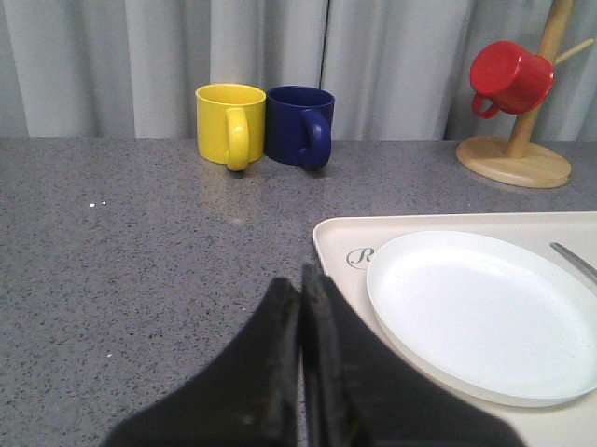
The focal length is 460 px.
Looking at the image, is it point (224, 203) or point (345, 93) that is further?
point (345, 93)

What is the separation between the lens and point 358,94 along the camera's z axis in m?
0.664

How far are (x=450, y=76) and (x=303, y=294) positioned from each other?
623 mm

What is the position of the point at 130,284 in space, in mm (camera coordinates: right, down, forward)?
(-138, 67, 375)

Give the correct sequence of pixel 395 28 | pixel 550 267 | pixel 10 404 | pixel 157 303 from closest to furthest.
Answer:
pixel 10 404 < pixel 157 303 < pixel 550 267 < pixel 395 28

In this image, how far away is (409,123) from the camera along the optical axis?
69.3 centimetres

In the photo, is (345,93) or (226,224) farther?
(345,93)

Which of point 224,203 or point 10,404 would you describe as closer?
point 10,404

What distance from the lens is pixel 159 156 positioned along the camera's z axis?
0.593m

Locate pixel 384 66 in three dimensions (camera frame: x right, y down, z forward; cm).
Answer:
(12.1, -19.4, 65.2)

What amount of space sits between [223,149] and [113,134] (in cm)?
20.4

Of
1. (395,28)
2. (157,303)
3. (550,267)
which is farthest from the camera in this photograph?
(395,28)

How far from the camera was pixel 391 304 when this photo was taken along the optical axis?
14.74 inches

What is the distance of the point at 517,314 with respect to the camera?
372mm

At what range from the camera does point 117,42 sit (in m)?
0.604

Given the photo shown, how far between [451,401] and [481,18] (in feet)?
2.228

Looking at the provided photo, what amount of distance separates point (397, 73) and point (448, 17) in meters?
0.094

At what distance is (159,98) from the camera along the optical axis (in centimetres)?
62.0

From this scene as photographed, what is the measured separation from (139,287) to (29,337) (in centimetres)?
8.2

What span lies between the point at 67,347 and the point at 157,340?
0.059 meters

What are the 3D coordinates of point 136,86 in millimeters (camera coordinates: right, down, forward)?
(-215, -154, 608)

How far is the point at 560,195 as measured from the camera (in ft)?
1.884

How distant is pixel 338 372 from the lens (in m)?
0.075
